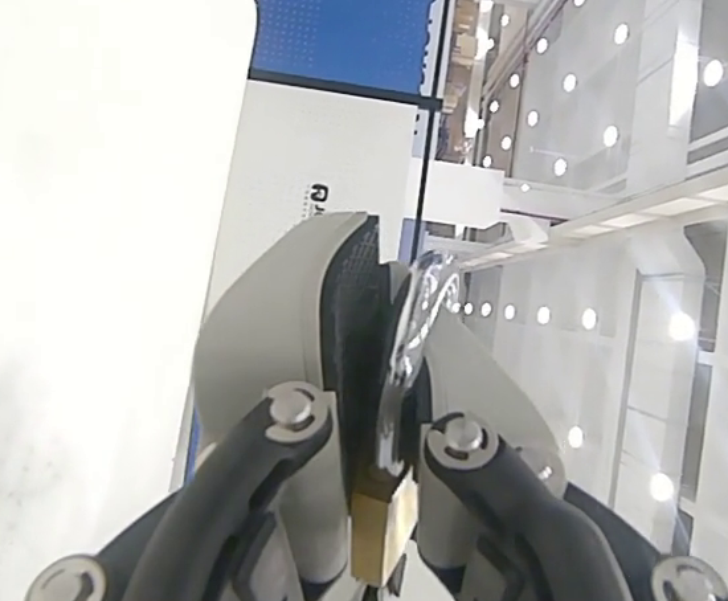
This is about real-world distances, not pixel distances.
The Euclidean distance from the point at (x=702, y=142) to the point at (x=399, y=99) measures 5.34 m.
The 3D distance between the point at (x=637, y=24) and the point at (x=658, y=256) comes to 3.00 m.
The distance of the point at (x=91, y=432) from the point at (x=583, y=228) is about 8.73 m.
From the look of it, the point at (x=702, y=142) is 6.99 m from the camera.
In this photo, of the point at (x=399, y=99) and the point at (x=91, y=432), the one closer to the camera is the point at (x=91, y=432).
